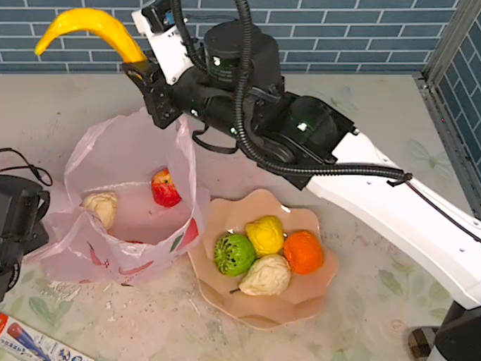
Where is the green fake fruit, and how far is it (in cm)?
(235, 255), 86.9 cm
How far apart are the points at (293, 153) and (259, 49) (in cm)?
10.4
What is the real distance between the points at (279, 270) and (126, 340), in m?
0.277
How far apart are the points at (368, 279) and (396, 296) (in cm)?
5.0
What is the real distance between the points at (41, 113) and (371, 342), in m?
0.789
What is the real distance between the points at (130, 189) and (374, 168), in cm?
61.2
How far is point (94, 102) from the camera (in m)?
1.194
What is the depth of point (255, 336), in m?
0.854
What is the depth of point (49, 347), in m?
0.829
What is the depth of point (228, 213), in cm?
95.1
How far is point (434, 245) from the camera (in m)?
0.457
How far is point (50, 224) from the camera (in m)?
0.779
